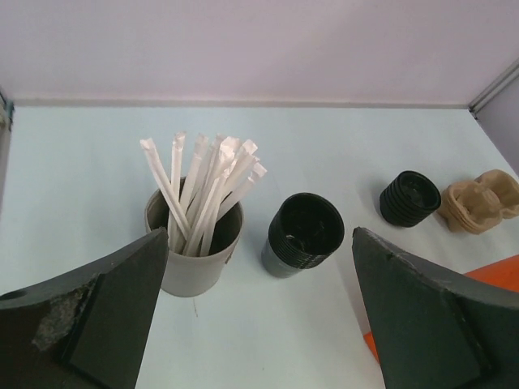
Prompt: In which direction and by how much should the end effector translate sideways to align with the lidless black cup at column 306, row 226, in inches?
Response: right by 2.7

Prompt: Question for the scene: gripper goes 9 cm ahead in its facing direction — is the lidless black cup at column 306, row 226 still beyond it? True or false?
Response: true

